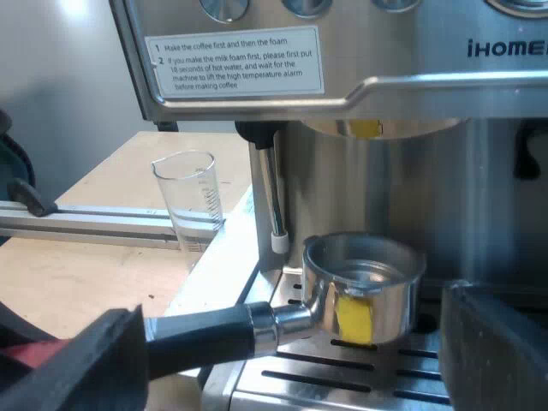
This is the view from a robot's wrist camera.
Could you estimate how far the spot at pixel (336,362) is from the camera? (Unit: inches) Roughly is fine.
Roughly 13 in
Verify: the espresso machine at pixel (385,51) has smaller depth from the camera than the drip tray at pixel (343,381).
Yes
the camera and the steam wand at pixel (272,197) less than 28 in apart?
Yes
